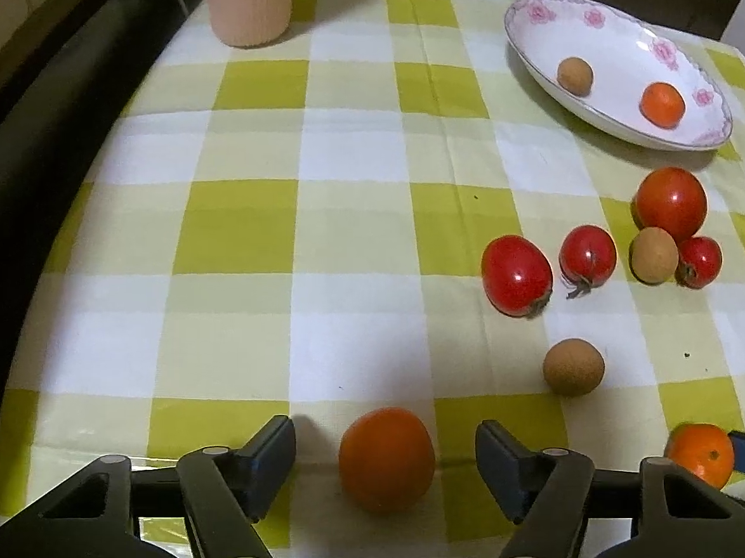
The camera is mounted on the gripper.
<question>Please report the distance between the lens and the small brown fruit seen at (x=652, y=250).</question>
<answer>21.5 centimetres</answer>
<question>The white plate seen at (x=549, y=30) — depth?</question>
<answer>31.0 centimetres</answer>
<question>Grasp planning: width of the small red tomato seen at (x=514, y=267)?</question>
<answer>3.1 centimetres</answer>
